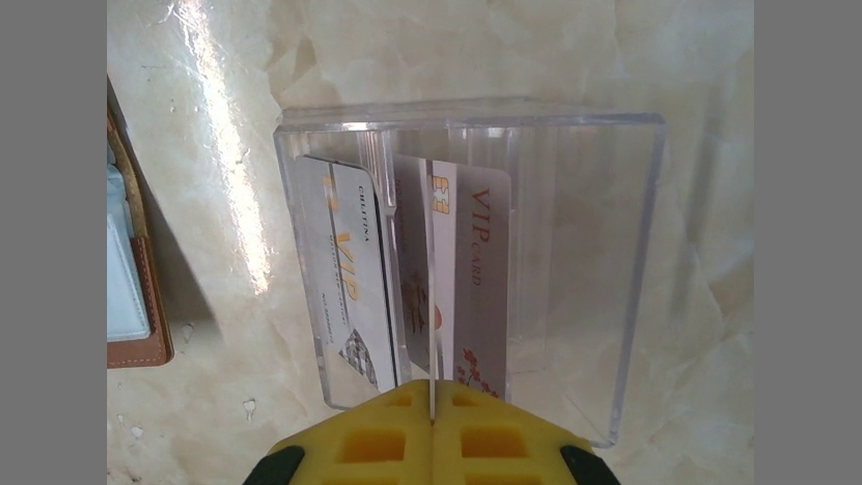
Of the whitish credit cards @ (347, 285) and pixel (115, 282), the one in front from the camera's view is the whitish credit cards @ (347, 285).
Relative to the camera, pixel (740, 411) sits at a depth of 19.6 centimeters.
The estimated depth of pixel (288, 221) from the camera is 17.4 centimeters.
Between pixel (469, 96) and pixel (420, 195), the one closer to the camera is pixel (420, 195).
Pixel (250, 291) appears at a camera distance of 18.8 centimeters.
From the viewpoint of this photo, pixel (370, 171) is 11.9 centimeters away.
